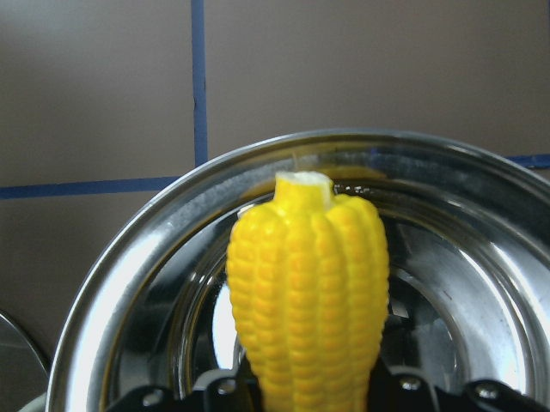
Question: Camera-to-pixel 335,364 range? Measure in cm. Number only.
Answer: 12.3

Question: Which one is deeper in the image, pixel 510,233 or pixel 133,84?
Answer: pixel 133,84

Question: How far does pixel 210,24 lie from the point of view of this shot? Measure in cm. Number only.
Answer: 29.9

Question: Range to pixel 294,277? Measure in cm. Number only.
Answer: 11.6

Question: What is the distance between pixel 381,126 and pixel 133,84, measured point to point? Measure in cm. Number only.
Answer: 18.9

